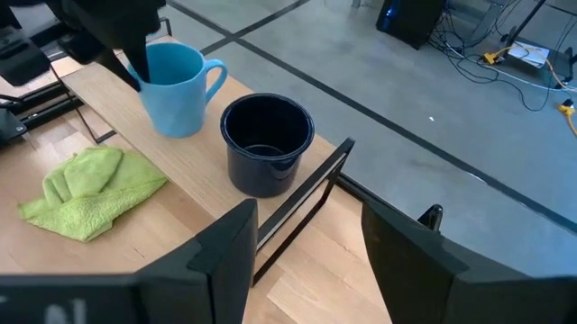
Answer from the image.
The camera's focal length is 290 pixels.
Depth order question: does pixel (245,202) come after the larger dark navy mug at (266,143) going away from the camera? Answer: no
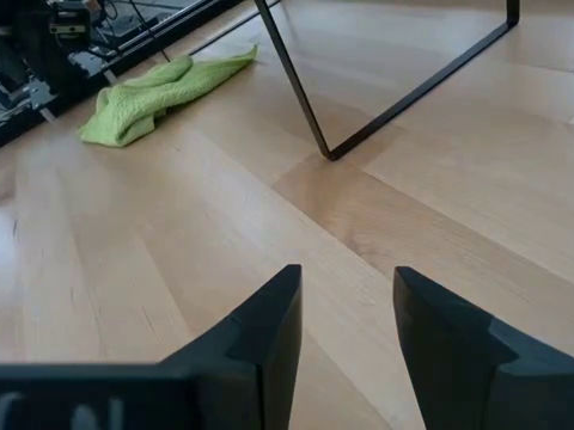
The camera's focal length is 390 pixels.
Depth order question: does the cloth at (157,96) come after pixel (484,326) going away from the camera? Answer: yes
